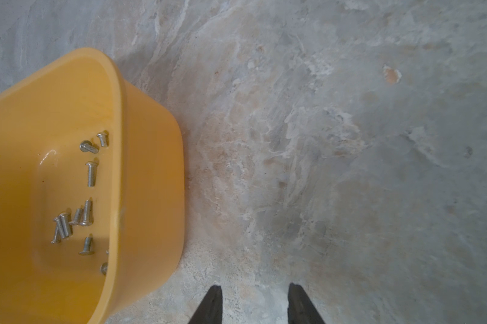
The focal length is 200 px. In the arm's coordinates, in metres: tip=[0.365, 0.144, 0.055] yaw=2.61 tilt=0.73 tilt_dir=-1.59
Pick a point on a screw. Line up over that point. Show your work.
Screw: at (86, 147)
Going straight down, the gripper lands at: (281, 271)
Error right in the picture ≈ -0.200 m
Error up in the picture ≈ 0.096 m
Picture right, in the arm's axes = (cos(yaw), sin(yaw)) = (cos(2.61), sin(2.61)) = (-0.862, 0.507)
Picture up, in the arm's axes = (-sin(yaw), cos(yaw)) = (-0.507, -0.862)
Move = error right × picture right + error up × picture up = -0.200 × (-0.862, 0.507) + 0.096 × (-0.507, -0.862) = (0.124, -0.184) m
Target = tip + move = (0.365, 0.144) + (0.124, -0.184) = (0.489, -0.040) m
Length of the move = √(0.124² + (-0.184)²) = 0.222 m
Lined up to begin with (within 0.02 m)? 0.222 ≥ 0.02, so no
